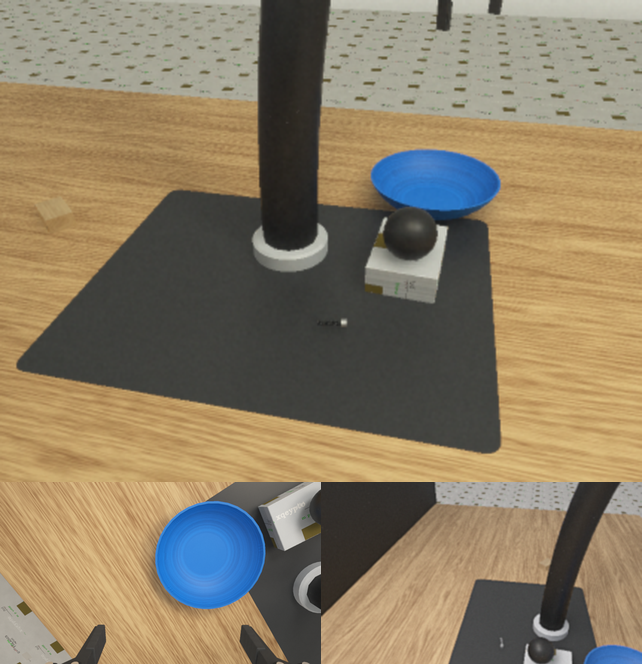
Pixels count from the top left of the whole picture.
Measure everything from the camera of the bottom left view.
[INFO] delta to the bowl (gripper frame): right by 7.4 centimeters, then up by 1.4 centimeters, then forward by 21.9 centimeters
[INFO] the box distance from fingertips: 27.7 centimeters
